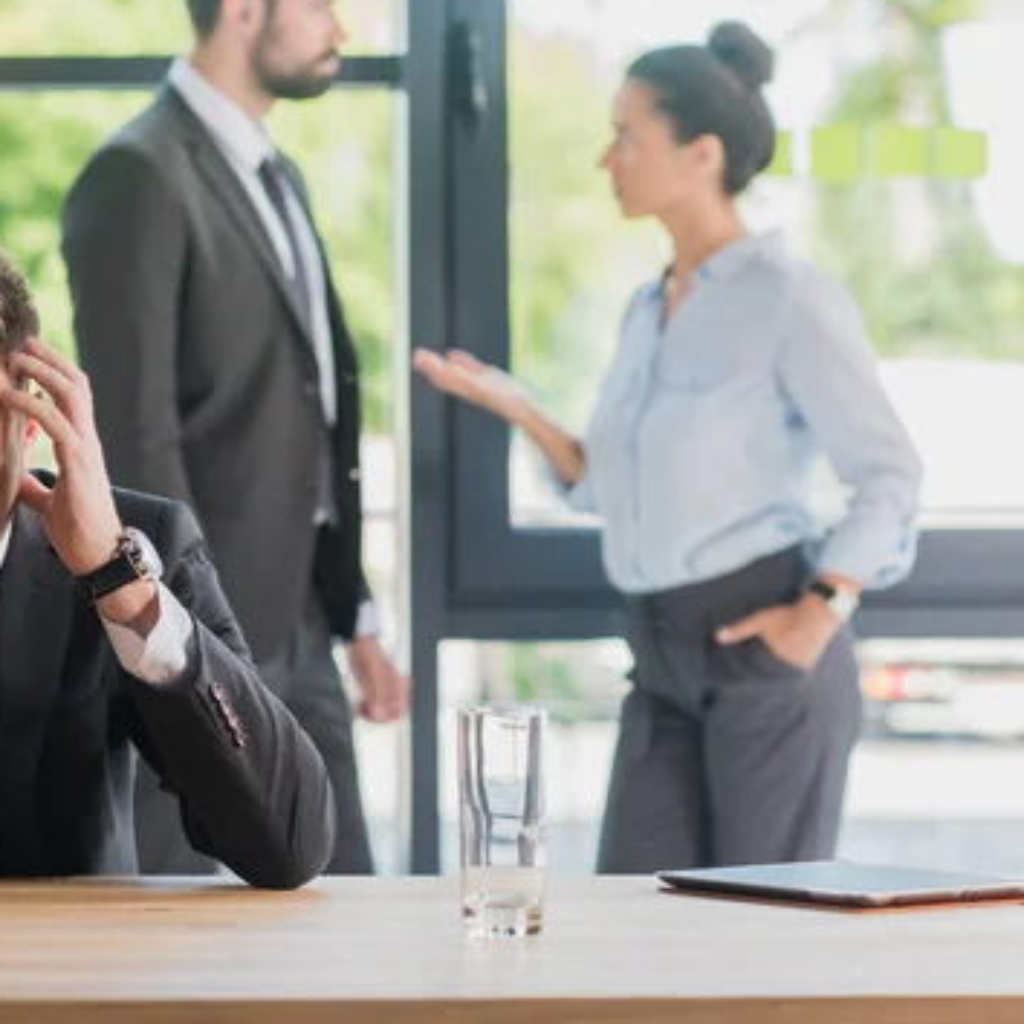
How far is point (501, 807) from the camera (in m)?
3.412
